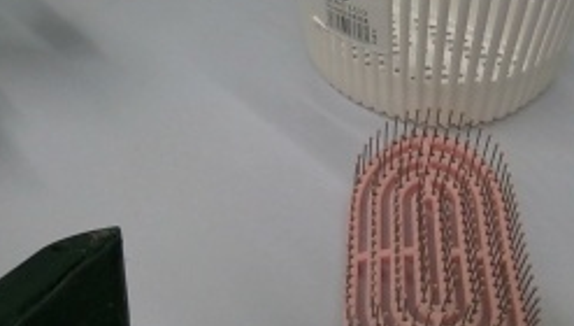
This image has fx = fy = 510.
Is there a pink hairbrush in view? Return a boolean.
true
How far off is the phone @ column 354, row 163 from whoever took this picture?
not in this picture
